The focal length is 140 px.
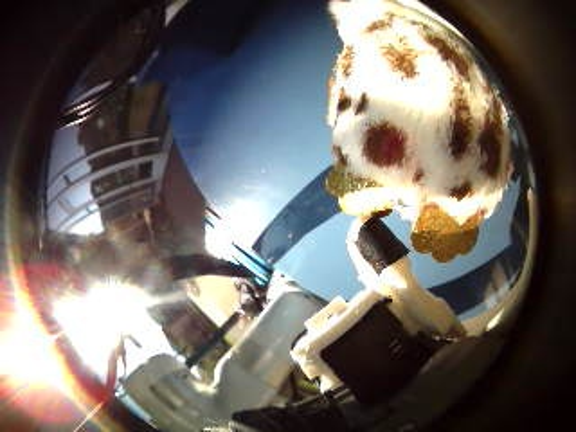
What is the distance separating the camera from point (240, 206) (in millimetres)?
175

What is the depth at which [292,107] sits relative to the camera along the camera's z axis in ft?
0.318

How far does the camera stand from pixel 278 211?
0.482ft

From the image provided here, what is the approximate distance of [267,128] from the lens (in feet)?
0.381

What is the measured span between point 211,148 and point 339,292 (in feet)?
0.826

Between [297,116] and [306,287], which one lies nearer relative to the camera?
[297,116]

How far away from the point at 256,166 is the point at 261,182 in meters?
0.018

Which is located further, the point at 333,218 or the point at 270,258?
the point at 270,258

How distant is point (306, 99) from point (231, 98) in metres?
0.094

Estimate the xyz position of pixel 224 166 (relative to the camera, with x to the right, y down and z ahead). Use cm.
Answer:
(-8.3, -6.0, 16.4)

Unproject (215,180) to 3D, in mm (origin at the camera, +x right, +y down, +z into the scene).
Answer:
(-107, -47, 185)

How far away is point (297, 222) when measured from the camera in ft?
0.456

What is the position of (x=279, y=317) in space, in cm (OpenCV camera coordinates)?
(-1.2, 16.8, 18.6)

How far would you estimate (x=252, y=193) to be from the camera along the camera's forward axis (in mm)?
155

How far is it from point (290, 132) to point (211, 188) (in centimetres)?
15.4

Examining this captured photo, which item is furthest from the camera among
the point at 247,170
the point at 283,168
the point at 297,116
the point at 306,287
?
the point at 306,287

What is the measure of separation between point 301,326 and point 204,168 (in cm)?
29.7

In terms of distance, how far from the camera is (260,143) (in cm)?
12.6

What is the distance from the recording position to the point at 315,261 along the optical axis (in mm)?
147

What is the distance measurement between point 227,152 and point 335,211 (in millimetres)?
141

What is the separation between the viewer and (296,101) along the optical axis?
0.094m

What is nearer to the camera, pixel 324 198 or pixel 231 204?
pixel 324 198

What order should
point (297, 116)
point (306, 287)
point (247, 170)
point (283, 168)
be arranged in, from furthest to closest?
point (306, 287) → point (247, 170) → point (283, 168) → point (297, 116)
